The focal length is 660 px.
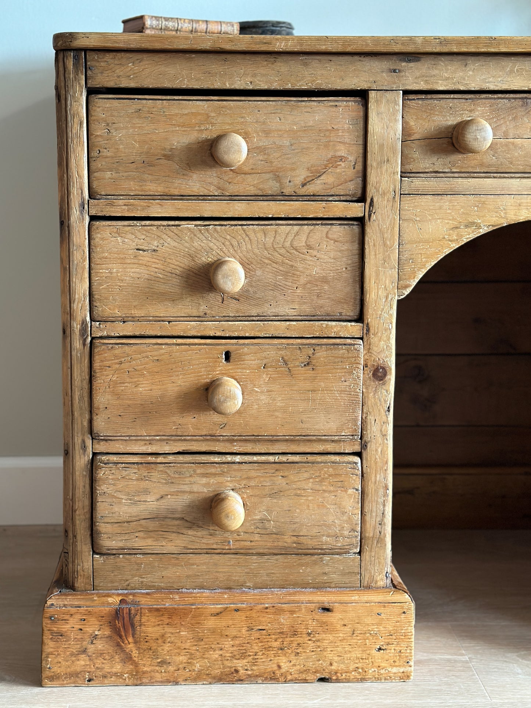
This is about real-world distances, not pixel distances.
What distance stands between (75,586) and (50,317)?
28.0 inches

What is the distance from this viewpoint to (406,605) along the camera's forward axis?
40.4 inches

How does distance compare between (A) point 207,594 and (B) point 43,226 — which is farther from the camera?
(B) point 43,226

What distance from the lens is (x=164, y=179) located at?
0.96 metres

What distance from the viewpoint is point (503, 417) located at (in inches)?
62.3

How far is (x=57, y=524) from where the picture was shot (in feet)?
5.17

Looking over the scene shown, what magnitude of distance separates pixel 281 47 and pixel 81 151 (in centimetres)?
32

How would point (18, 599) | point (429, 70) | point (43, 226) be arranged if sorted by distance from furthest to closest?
point (43, 226)
point (18, 599)
point (429, 70)

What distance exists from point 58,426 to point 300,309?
2.75 feet

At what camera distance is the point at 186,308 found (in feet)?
3.23

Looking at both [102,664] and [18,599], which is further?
[18,599]

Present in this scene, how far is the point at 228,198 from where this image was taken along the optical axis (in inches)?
38.1

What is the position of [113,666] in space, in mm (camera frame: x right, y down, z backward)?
(-235, 484, -1018)

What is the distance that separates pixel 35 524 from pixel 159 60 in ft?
3.67

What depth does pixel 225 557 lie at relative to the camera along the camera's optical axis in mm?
1026

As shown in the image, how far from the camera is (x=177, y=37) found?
92 centimetres

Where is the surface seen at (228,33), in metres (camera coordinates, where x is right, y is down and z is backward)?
(-0.06, -0.52, -1.06)

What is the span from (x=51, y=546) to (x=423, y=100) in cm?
119

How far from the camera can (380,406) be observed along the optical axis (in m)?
1.01

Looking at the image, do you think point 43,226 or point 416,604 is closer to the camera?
point 416,604

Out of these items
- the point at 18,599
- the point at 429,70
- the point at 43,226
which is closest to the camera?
the point at 429,70

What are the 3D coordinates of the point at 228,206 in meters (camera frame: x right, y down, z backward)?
(-0.05, -0.22, -0.97)

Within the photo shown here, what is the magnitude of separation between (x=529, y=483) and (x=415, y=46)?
3.52 ft
